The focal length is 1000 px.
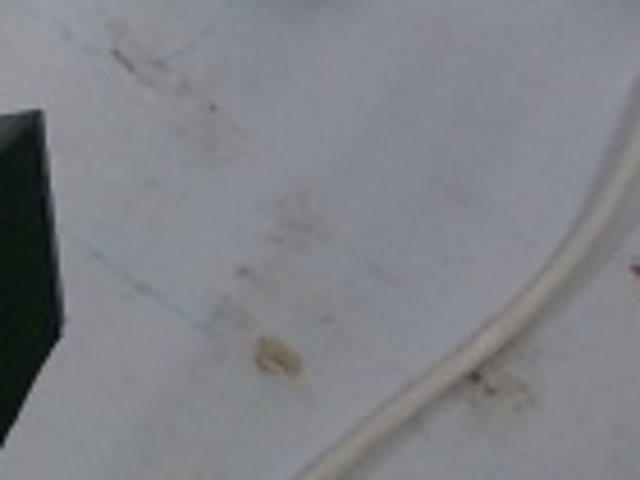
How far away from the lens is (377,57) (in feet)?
0.98

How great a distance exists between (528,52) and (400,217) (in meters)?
0.06

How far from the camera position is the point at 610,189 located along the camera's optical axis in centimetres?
28.5

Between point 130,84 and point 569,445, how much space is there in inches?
6.85

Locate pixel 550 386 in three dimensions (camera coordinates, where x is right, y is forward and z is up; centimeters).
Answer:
(6.9, 29.8, -4.3)

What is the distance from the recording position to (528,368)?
0.30 meters

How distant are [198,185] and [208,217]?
0.01 metres

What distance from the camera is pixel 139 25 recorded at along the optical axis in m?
0.31

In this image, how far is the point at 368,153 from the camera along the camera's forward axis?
302mm

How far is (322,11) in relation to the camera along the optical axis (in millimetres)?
301

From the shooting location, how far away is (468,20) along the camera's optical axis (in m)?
0.29

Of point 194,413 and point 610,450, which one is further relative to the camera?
point 194,413

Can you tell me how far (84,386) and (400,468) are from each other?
0.10m

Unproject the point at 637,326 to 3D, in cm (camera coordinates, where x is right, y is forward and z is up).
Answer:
(9.3, 29.2, -2.5)

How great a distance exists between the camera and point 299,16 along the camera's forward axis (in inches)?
11.90

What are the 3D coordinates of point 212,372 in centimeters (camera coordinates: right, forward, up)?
(-3.3, 31.6, -4.1)

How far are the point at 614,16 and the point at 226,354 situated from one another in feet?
0.51

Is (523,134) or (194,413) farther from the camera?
(194,413)

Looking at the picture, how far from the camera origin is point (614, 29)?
0.940 ft

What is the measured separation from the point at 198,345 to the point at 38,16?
11.7 cm

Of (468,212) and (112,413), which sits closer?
(468,212)
